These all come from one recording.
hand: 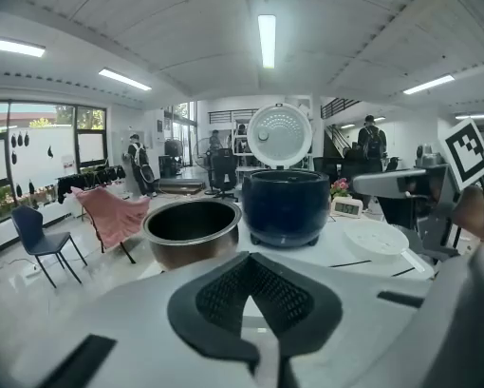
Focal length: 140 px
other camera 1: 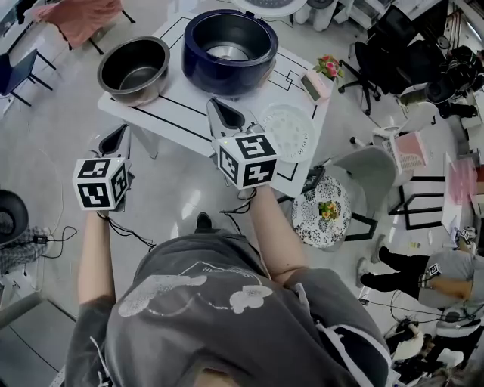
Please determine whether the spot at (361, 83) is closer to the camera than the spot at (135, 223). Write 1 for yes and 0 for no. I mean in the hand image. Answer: 0
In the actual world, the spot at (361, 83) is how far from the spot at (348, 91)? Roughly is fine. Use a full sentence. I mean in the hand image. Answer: Between the spot at (361, 83) and the spot at (348, 91), the distance is 0.6 m.
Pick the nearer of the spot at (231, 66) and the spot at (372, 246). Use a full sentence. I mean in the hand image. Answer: Of the spot at (231, 66) and the spot at (372, 246), the one in front from the camera's view is the spot at (372, 246).
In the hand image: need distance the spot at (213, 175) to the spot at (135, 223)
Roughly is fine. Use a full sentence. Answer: Taking depth into account, the spot at (213, 175) and the spot at (135, 223) are 1.7 m apart.
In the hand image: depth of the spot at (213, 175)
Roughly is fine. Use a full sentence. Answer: The spot at (213, 175) appears at a camera distance of 2.8 m.
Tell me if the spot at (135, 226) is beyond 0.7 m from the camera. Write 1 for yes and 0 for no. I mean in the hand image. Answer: 1
